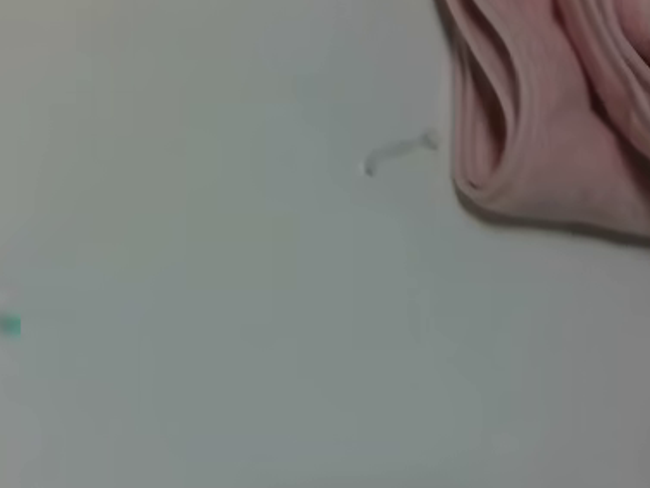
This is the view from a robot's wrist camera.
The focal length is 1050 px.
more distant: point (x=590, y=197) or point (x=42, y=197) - Point (x=590, y=197)
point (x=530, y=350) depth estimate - 39.7 centimeters
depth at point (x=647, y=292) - 43.0 centimeters
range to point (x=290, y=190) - 36.8 centimeters
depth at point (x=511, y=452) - 38.1 centimeters
